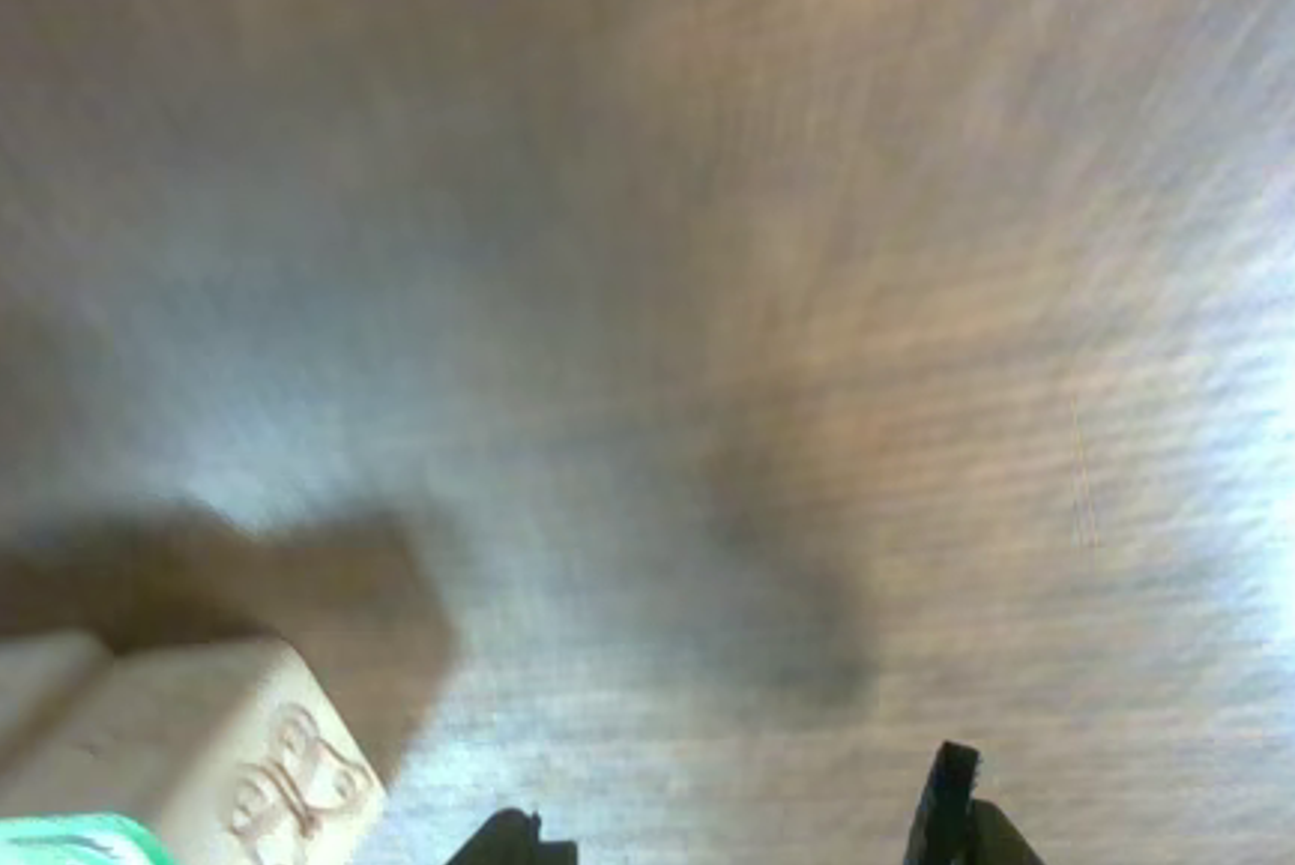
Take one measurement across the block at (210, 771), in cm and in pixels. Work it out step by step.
Physical size: about 3.8 cm
Endpoints: (83, 704), (354, 849)
Size in the image = sqrt((354 - 83)^2 + (849 - 704)^2) = 307 px
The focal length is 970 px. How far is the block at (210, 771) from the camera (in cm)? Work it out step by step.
Depth = focal length * physical size / size in the image = 970 * 3.8 / 307 = 12.0 cm
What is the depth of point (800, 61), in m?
0.076
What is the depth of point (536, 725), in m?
0.121
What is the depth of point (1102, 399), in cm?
8.4
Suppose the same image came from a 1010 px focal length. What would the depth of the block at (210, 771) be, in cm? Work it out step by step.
Depth = focal length * physical size / size in the image = 1010 * 3.8 / 307 = 12.5 cm
